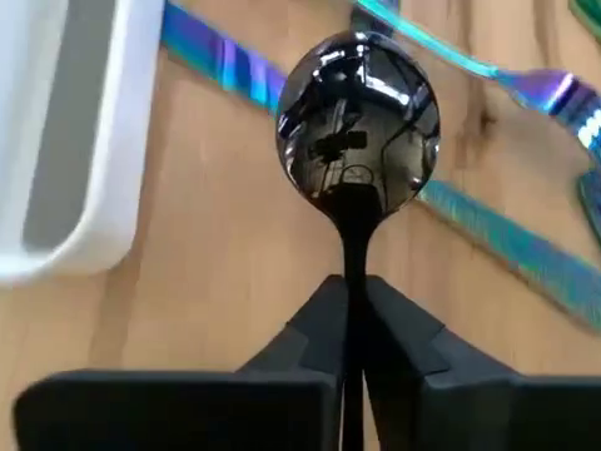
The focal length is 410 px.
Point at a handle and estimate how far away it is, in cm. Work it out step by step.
Pixel: (590, 293)
Endpoints: (516, 272), (538, 236)
Size in pixels = √((538 - 516)² + (272 - 236)²) = 42 px
Physical size ≈ 1.6 cm
Depth = focal length × physical size / size in pixels = 410 × 1.6 / 42 = 15.6 cm
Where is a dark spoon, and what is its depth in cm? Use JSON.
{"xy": [356, 124], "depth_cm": 8.9}
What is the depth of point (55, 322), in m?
0.14
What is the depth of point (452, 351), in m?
0.07
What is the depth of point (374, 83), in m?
0.09
